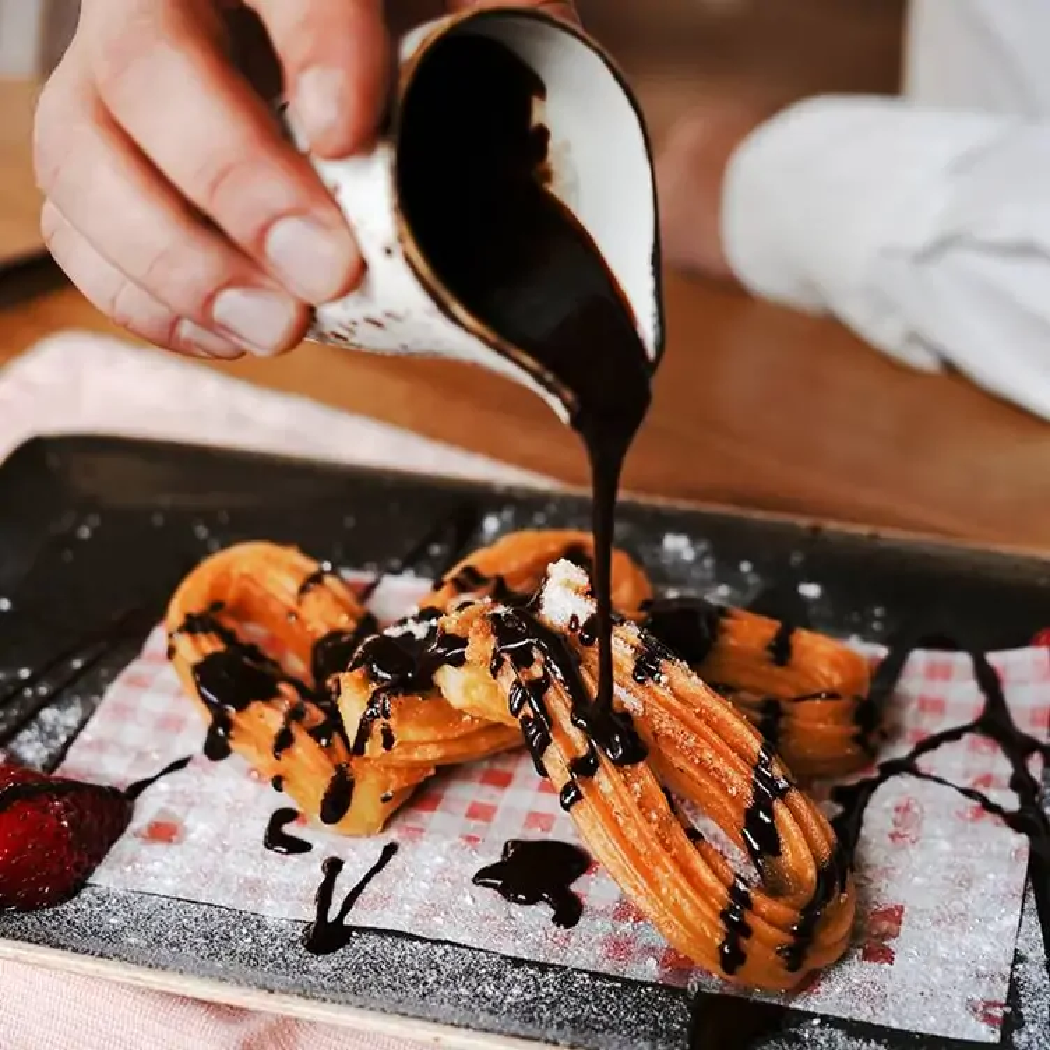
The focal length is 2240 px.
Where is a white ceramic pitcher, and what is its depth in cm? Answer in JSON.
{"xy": [577, 179], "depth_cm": 38.5}
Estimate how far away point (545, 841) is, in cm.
47.3
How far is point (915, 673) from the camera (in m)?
0.520
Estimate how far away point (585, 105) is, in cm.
37.7
